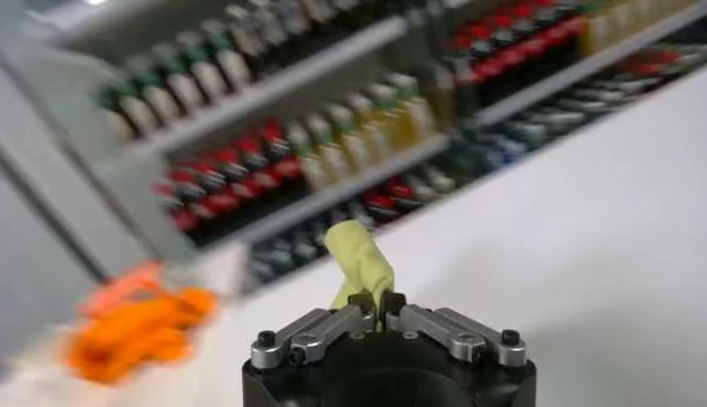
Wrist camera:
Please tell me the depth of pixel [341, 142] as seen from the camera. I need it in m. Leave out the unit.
1.134
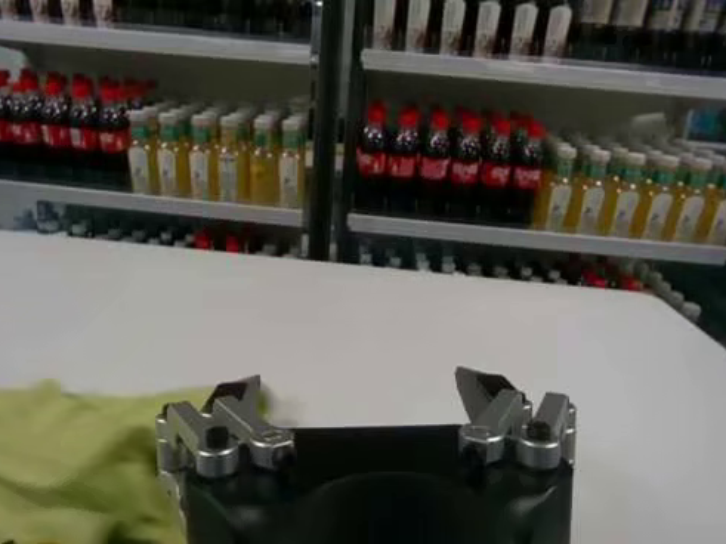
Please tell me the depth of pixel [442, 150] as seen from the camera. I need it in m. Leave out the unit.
1.113
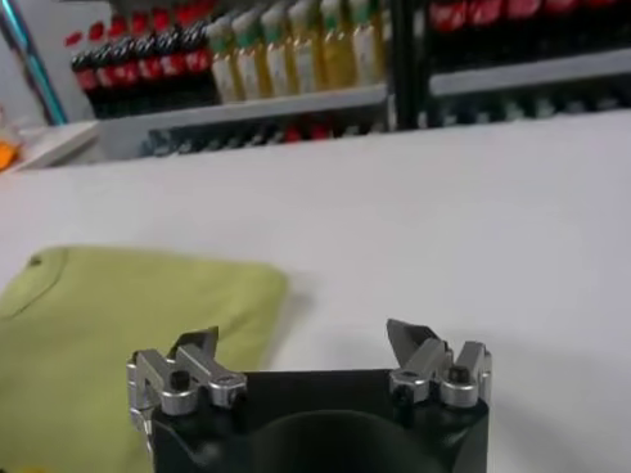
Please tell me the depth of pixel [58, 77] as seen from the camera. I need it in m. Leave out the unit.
1.814
